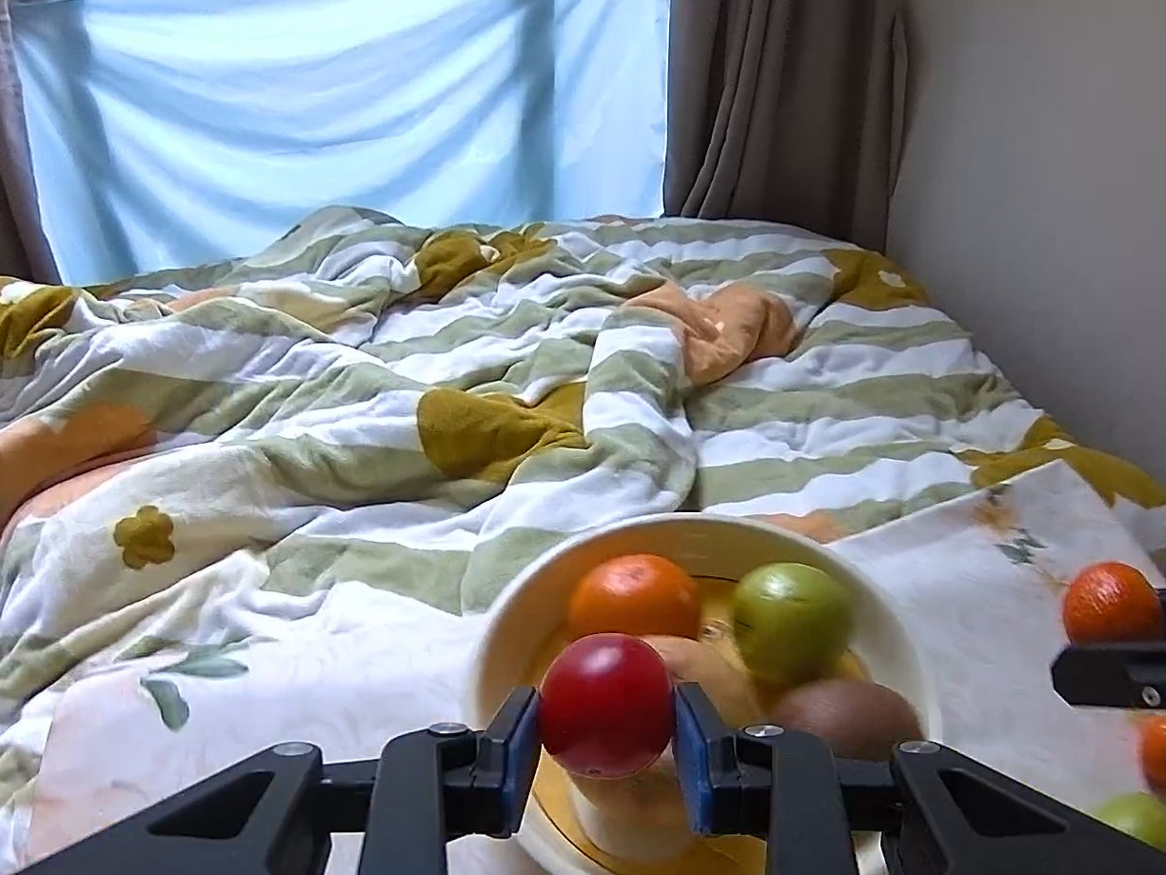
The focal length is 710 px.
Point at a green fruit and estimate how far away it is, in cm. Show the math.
Position in the image: (789, 614)
Endpoints: (733, 631), (851, 615)
Apparent size = sqrt((851 - 733)^2 + (631 - 615)^2) = 119 px
True size: about 5.0 cm
Depth = focal length * true size / apparent size = 710 * 5.0 / 119 = 29.8 cm
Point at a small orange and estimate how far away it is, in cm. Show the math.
Position in the image: (642, 592)
Endpoints: (571, 594), (698, 596)
Apparent size = sqrt((698 - 571)^2 + (596 - 594)^2) = 127 px
True size: about 5.2 cm
Depth = focal length * true size / apparent size = 710 * 5.2 / 127 = 29.1 cm
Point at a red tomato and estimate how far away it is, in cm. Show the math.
Position in the image: (604, 695)
Endpoints: (606, 633), (606, 777)
Apparent size = 777 - 633 = 144 px
True size: about 3.0 cm
Depth = focal length * true size / apparent size = 710 * 3.0 / 144 = 14.8 cm
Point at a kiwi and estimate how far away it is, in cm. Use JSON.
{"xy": [863, 717], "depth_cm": 24.7}
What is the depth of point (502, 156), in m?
1.236
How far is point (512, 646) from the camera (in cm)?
29.6
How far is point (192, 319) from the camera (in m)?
0.711
